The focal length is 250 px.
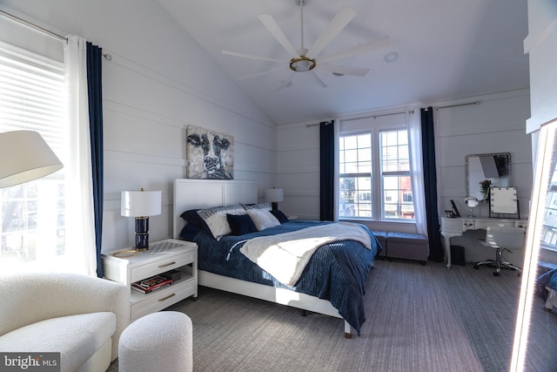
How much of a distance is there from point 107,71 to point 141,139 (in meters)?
0.74

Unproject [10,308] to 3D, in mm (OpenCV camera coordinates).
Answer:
(-1573, 721, 1443)

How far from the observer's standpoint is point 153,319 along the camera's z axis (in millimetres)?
1549

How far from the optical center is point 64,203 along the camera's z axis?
2.19 meters

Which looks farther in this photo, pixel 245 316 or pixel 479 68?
pixel 479 68

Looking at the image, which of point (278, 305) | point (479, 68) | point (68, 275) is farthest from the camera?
point (479, 68)

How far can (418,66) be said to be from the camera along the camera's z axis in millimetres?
3564

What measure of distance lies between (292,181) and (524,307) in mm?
4357

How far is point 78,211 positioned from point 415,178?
4.72 meters

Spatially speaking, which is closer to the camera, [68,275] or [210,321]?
[68,275]

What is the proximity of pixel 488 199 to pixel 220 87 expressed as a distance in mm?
4699

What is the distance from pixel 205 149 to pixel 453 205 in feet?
13.4

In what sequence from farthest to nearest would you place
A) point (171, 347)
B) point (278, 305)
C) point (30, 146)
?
point (278, 305) > point (171, 347) > point (30, 146)

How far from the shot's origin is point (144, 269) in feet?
7.41

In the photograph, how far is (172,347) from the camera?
1.41 meters

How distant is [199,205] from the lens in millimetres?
3480

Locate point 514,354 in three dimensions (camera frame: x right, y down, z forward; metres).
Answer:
(1.37, 0.97, 1.42)

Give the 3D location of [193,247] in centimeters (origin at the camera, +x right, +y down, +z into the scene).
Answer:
(-95, 69, 276)

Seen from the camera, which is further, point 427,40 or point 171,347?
point 427,40

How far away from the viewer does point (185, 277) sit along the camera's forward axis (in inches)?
109

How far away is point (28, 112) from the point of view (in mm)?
2006

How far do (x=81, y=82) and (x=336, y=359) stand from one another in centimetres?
313

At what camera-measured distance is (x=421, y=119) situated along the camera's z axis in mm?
4332
